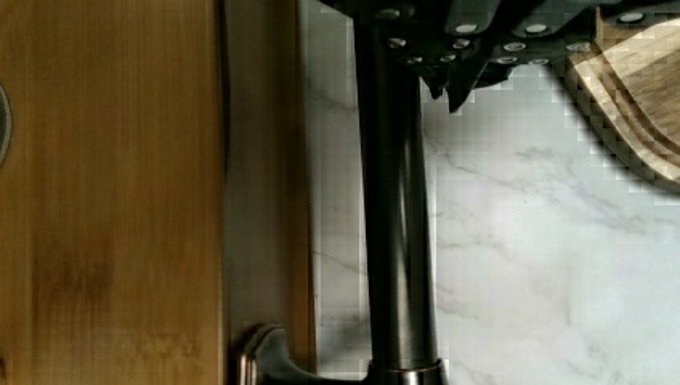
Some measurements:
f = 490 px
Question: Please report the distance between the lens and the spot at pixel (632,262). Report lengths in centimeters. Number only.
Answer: 22.9

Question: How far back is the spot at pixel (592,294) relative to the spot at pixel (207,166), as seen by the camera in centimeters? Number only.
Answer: 10.9

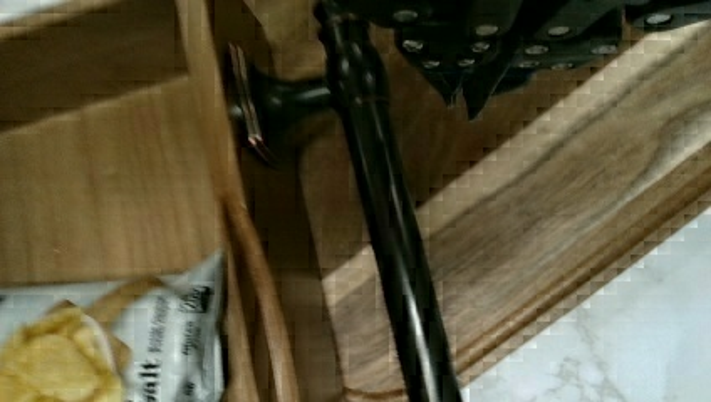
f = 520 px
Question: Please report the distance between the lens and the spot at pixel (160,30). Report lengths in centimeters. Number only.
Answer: 25.2

